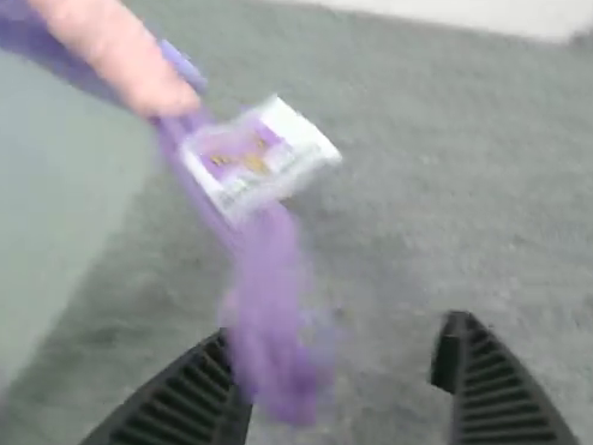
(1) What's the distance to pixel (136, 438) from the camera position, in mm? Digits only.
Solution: 86
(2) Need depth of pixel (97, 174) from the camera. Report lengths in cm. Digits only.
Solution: 36.1
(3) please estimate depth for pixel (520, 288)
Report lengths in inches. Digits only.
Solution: 14.4
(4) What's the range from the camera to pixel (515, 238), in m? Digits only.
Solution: 0.392
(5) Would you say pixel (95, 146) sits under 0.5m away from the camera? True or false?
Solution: True.
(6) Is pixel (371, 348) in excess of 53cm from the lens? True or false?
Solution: False.
